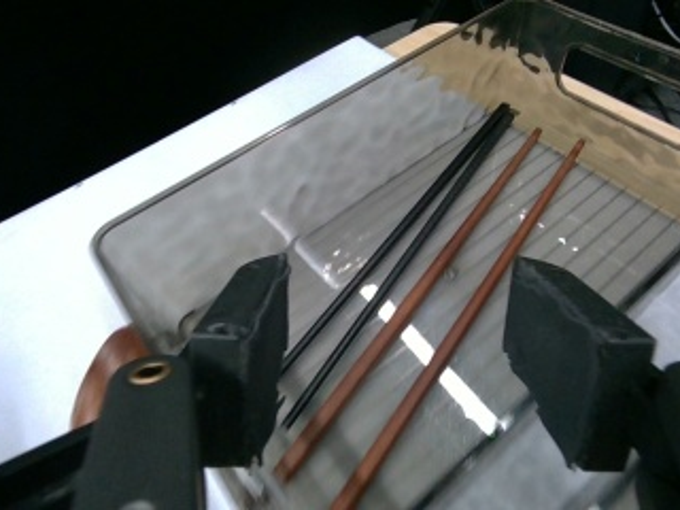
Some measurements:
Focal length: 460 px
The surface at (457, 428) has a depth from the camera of 19.5 cm.
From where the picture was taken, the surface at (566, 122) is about 27.6 cm away.
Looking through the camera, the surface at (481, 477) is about 18.3 cm away.
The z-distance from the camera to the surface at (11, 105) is 41.2 cm.
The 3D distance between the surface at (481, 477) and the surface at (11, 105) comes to 47.0 cm.
